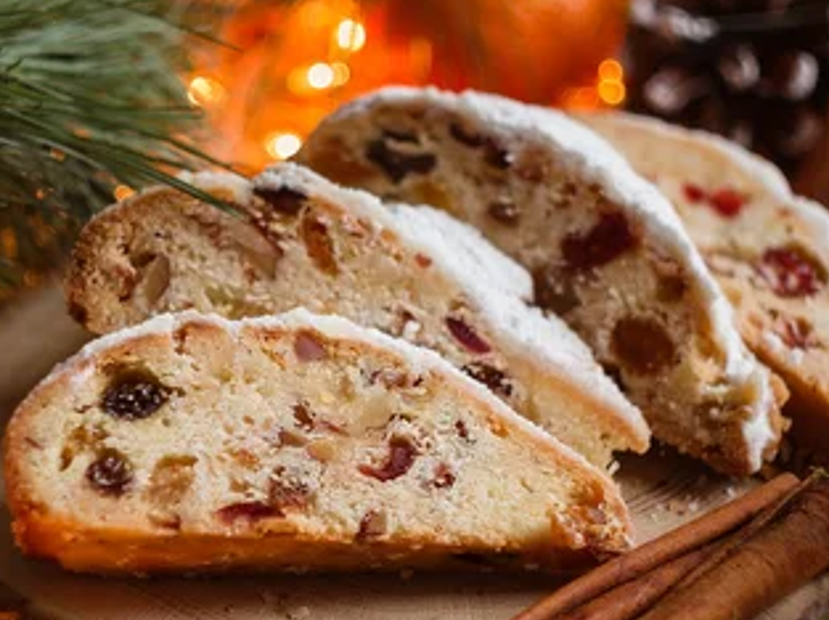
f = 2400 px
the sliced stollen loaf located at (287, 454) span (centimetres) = 12.0
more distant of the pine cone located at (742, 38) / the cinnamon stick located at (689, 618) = pine cone
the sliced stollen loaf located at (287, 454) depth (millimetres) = 477
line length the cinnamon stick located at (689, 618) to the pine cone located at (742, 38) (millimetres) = 224
